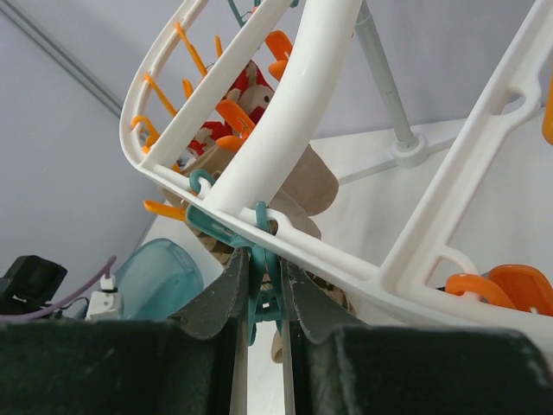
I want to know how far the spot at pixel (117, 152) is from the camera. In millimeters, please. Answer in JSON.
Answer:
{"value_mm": 906}
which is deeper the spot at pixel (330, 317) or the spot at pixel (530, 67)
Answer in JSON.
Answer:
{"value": "spot at pixel (530, 67)"}
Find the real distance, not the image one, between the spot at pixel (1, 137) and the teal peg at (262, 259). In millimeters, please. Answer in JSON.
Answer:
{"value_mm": 830}
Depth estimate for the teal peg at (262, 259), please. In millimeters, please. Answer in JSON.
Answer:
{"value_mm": 132}
